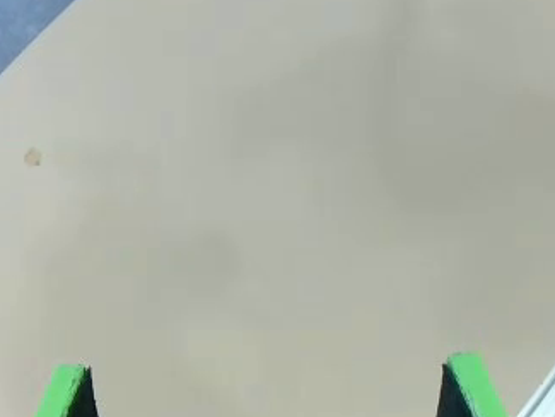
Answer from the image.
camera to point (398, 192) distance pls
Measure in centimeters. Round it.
55 centimetres
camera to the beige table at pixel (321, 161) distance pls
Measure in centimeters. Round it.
56 centimetres
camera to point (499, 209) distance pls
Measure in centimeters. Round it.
54 centimetres
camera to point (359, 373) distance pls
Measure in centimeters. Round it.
51 centimetres
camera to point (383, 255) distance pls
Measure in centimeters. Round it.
54 centimetres
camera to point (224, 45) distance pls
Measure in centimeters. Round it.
59 centimetres
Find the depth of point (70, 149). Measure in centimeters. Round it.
58 centimetres
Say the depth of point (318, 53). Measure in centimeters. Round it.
59 centimetres
